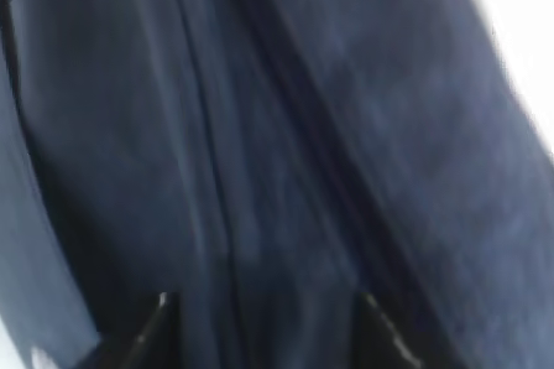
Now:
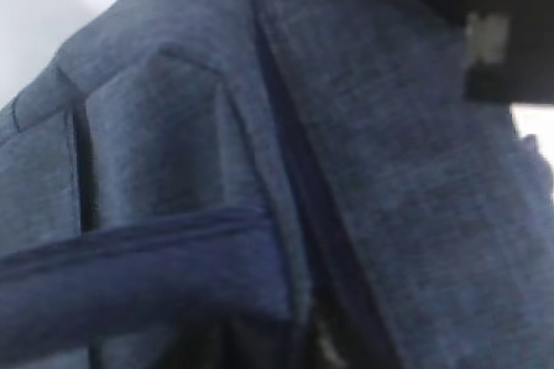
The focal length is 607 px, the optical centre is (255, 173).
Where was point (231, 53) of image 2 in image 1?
out of view
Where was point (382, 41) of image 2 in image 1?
out of view
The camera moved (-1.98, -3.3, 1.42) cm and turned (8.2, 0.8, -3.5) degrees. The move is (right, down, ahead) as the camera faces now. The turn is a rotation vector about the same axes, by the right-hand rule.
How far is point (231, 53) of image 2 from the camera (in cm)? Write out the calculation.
In image 1: out of view, so can't triangulate
Estimated depth: about 10.9 cm
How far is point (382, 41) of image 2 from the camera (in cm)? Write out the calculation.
In image 1: out of view, so can't triangulate
Estimated depth: about 11.1 cm
